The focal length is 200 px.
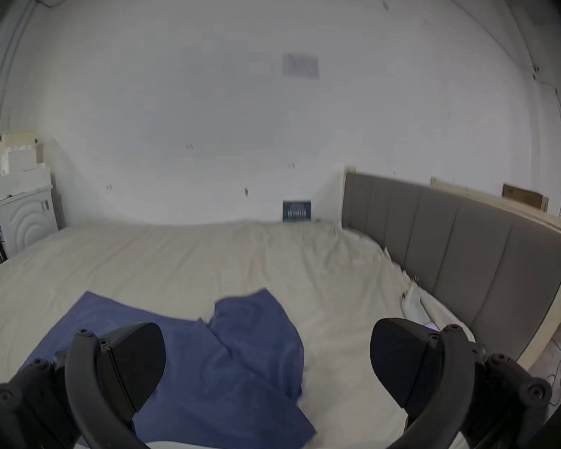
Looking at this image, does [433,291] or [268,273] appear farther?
[268,273]

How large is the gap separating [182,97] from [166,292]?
1.093 meters

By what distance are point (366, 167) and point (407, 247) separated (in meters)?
0.802

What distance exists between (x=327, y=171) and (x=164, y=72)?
122.2cm

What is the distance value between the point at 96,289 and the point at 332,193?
1283 mm

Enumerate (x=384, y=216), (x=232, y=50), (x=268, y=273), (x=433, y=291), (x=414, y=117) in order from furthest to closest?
(x=414, y=117)
(x=232, y=50)
(x=384, y=216)
(x=268, y=273)
(x=433, y=291)

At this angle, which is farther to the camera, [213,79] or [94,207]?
[94,207]

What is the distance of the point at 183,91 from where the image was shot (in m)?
0.961

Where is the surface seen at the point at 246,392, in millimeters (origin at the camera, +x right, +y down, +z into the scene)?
(-54, 286, 267)

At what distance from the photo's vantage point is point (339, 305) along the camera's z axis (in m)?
0.489

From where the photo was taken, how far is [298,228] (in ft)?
3.513

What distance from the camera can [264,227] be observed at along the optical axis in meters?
1.092

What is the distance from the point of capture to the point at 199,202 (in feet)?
3.866

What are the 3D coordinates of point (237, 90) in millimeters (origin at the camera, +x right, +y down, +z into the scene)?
(-241, -782, 1009)

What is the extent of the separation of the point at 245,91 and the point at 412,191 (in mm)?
1017

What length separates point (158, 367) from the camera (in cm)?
6.6

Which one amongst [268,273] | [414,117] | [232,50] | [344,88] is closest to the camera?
[268,273]

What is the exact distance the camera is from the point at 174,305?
0.464 metres

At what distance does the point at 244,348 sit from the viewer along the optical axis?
0.362m

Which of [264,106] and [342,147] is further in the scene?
[342,147]

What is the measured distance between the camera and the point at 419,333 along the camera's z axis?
0.059 m

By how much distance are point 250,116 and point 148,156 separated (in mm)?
680

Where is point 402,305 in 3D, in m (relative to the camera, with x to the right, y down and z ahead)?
(0.327, 0.215, 0.457)
